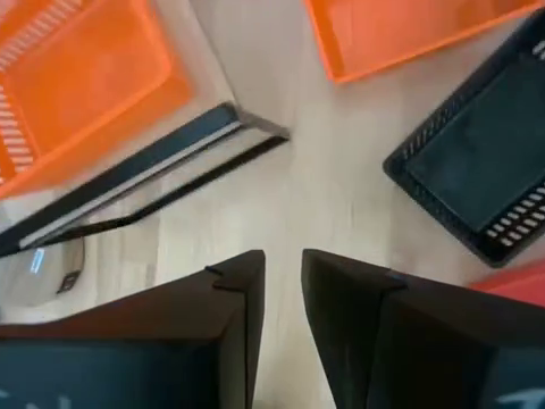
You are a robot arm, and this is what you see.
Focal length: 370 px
measured depth of the point at (124, 41)	37cm
distance from camera to the point at (166, 351)	4cm
sensor-to-point at (334, 340) distance	8cm
farther one between the point at (212, 238) and the point at (504, 185)	The point at (212, 238)
depth to the point at (424, 351)	5cm
